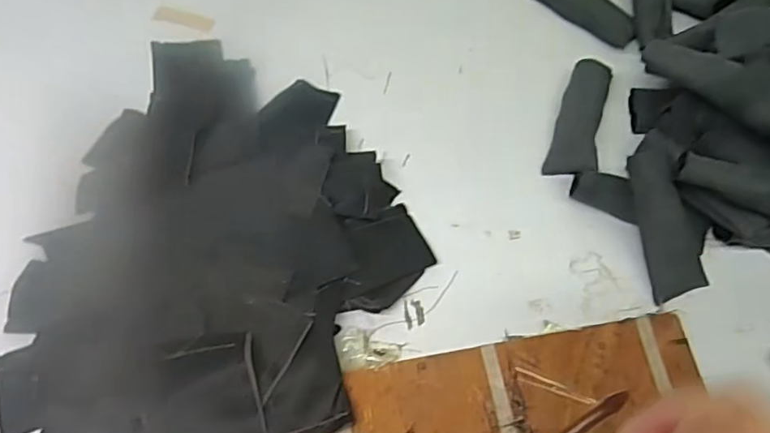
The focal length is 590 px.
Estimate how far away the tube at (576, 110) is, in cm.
45.9
